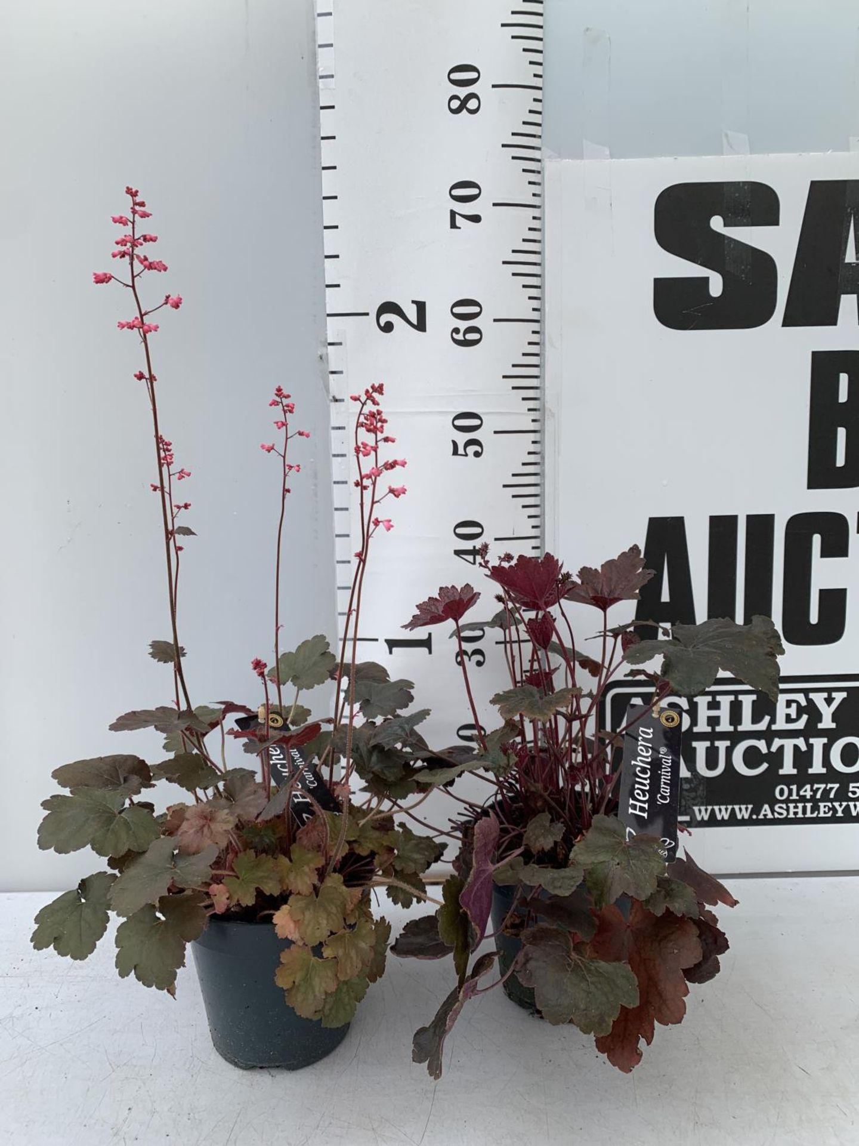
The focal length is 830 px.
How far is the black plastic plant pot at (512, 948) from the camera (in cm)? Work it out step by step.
Edges: (498, 886), (523, 1010)
Actual size ≈ 14.1 cm
Apparent size = √((523 - 498)² + (1010 - 886)²) = 126 px
Depth = focal length · actual size / apparent size = 830 · 14.1 / 126 = 92.9 cm
